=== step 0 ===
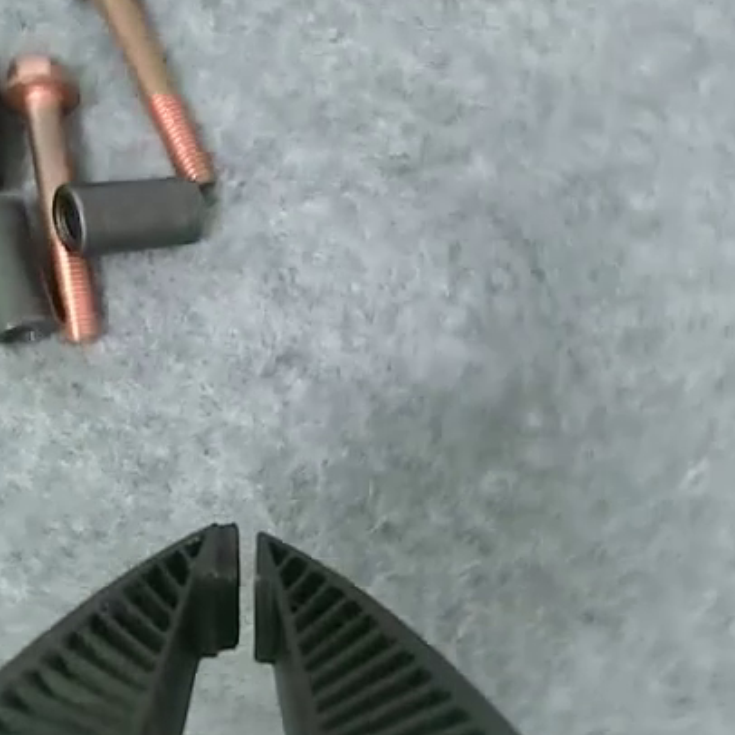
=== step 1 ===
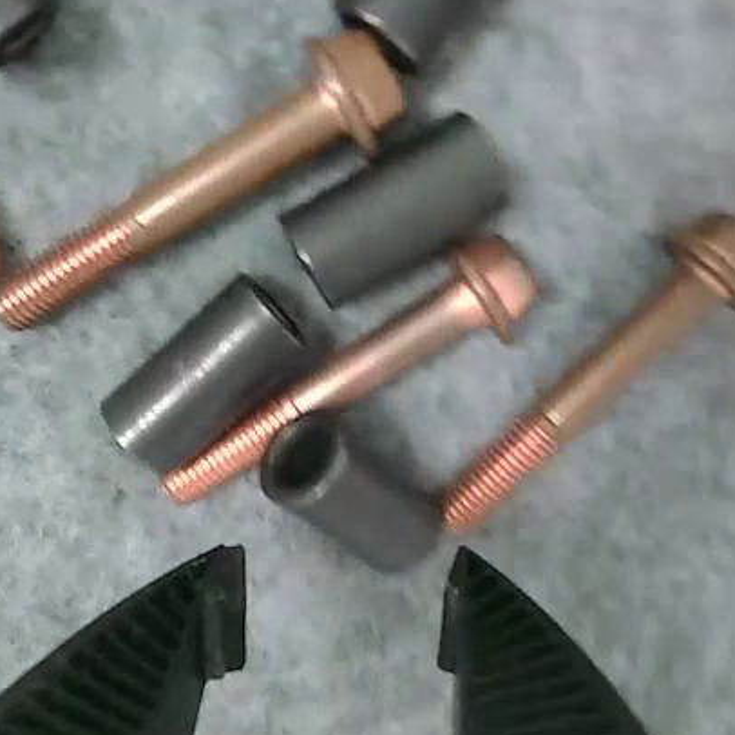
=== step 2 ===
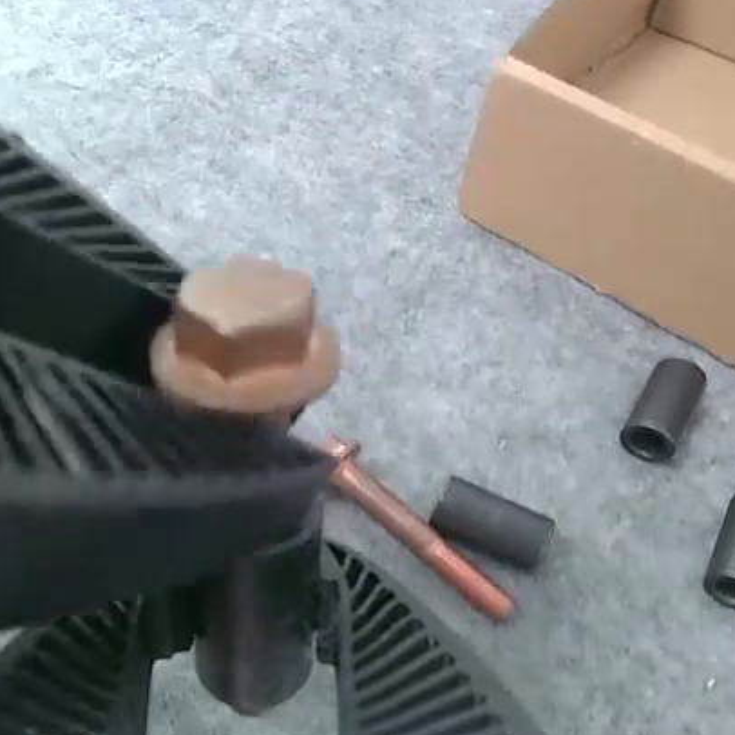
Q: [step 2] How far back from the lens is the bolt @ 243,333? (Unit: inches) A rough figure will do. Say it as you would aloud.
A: three inches
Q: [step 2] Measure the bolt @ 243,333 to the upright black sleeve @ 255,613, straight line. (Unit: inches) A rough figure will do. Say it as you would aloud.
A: two inches
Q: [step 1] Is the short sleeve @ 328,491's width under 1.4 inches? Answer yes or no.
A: yes
